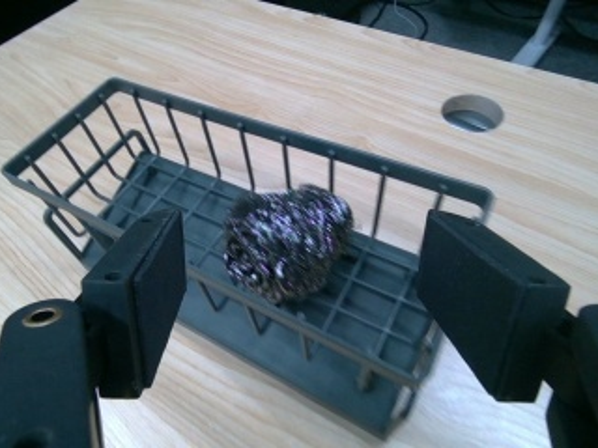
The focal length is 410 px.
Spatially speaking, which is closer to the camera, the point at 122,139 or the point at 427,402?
the point at 427,402

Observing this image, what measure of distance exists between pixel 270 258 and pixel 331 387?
8.5 cm

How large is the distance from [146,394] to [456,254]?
21.0 cm

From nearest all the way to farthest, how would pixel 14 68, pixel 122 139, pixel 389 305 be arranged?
pixel 389 305 → pixel 122 139 → pixel 14 68

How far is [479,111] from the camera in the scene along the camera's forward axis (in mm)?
379

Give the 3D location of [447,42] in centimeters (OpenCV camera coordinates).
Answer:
(55.3, -68.3, 155.9)

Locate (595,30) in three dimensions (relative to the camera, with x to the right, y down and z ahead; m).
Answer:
(1.063, -0.698, 1.541)

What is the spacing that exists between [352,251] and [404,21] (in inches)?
66.83

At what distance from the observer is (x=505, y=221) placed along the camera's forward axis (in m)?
0.29

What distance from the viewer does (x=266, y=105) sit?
0.39 metres

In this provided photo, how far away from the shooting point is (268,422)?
0.22m

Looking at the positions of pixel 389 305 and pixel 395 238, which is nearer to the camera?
pixel 389 305

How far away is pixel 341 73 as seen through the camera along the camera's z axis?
406 mm

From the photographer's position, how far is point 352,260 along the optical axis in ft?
0.77

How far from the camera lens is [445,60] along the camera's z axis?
407mm

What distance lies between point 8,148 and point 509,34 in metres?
1.71

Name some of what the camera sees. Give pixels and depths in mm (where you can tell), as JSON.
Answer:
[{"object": "dark grey wire basket", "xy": [154, 127]}, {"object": "purplish metallic sheen", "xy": [288, 241], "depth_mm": 181}]

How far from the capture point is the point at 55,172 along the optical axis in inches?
13.81
